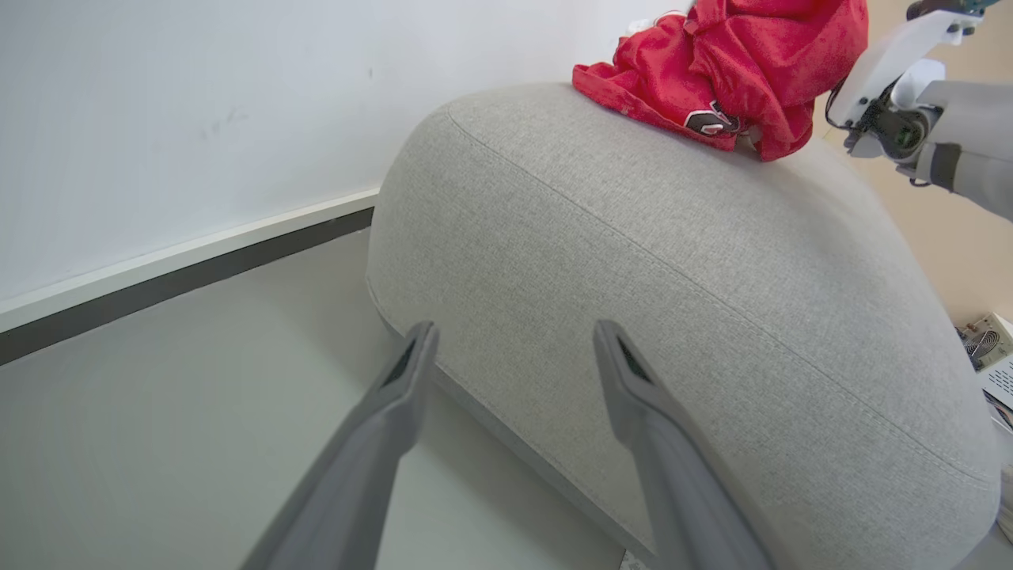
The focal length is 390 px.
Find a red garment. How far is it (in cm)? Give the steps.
Pixel: (744, 58)
Edges: (573, 80), (839, 80)
Apparent size = 839 - 573 = 266 px
Real size ≈ 23.0 cm
Distance from the camera = focal length * real size / apparent size = 390 * 23.0 / 266 = 33.7 cm
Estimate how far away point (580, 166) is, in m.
0.300
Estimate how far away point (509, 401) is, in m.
0.368
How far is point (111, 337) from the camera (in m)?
0.415
